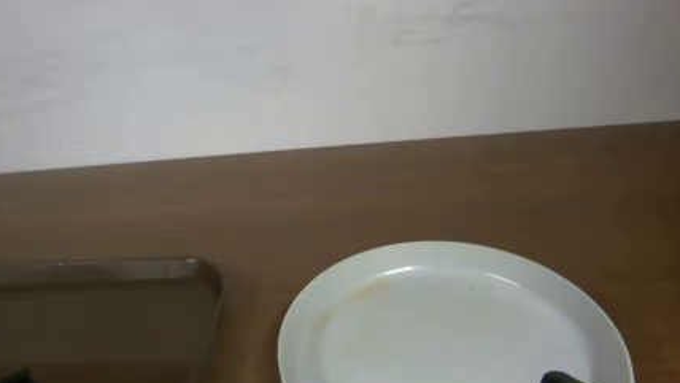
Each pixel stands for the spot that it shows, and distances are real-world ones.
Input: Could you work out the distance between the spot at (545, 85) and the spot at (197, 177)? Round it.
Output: 0.40 m.
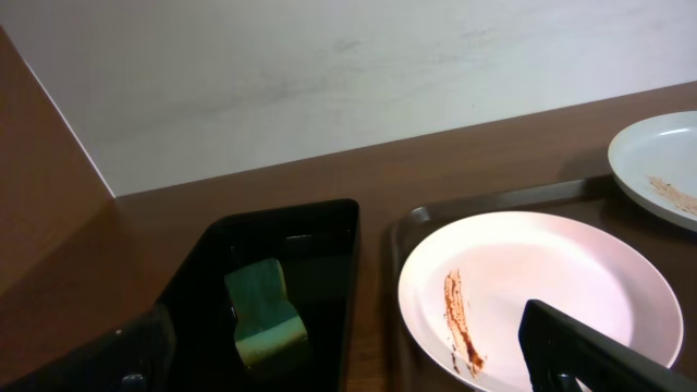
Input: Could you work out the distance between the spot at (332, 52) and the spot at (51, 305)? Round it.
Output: 0.51 m.
